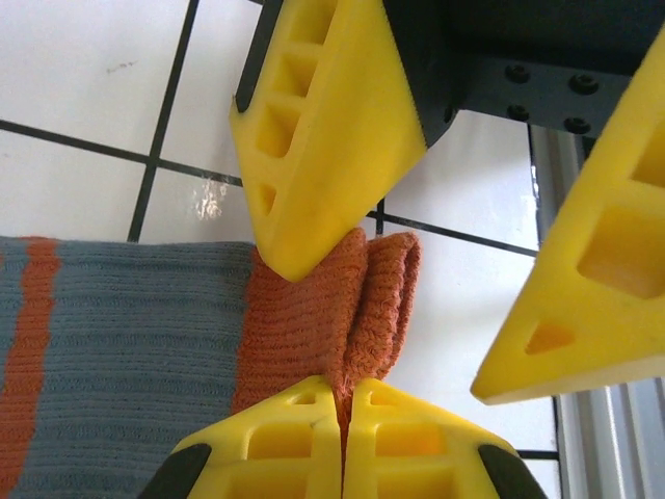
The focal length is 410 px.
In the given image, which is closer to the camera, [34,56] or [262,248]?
[262,248]

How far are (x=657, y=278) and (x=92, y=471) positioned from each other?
0.468ft

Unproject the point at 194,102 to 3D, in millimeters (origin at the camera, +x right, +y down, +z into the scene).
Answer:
(-58, -64, 175)

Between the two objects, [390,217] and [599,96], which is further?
[390,217]

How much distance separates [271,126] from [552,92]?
7.5cm

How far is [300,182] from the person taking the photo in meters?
0.085

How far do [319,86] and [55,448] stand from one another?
12.4 cm

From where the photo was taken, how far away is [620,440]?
20.7 centimetres

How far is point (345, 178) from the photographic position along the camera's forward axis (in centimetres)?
9.6

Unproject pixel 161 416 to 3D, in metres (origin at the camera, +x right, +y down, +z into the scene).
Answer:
(-0.052, 0.050, 0.125)

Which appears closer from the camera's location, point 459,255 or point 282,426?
point 282,426

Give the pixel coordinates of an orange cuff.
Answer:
[353,301]

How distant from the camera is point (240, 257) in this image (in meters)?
0.145

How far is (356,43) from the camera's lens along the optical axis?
0.267 ft

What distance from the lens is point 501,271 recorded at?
0.697 feet

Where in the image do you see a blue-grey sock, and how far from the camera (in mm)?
(126, 344), 131 mm

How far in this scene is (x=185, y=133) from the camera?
0.170 meters

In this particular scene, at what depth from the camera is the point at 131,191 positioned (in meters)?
0.155

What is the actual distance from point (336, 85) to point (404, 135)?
0.112 feet
